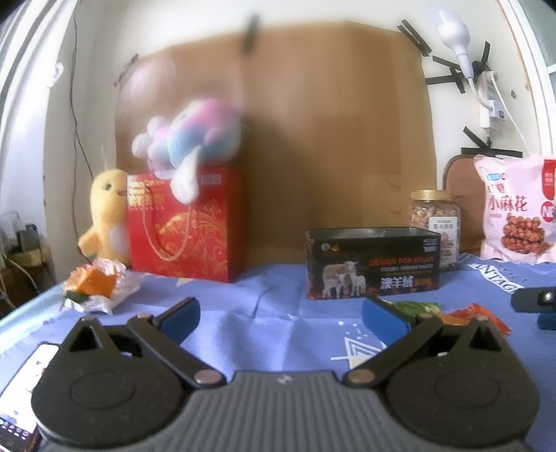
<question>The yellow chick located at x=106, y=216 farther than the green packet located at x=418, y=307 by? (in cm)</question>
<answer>~14.5 centimetres.</answer>
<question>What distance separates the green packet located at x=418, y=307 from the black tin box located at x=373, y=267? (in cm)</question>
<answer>~8.6 centimetres.</answer>
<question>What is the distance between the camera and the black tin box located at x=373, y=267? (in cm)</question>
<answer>~32.9 centimetres.</answer>
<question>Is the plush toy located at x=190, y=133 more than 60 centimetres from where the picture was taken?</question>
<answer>No.</answer>
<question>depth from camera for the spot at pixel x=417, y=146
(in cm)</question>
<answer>~46.2 centimetres.</answer>
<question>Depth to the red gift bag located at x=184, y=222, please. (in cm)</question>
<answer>~40.5 centimetres.</answer>
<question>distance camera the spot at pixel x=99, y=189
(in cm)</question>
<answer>~40.4 centimetres.</answer>
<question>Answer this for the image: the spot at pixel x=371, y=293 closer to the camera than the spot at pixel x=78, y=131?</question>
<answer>Yes.</answer>
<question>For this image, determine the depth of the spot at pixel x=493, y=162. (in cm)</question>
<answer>~39.3 centimetres.</answer>
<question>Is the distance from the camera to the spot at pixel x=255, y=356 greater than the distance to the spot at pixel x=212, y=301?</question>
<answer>No.</answer>
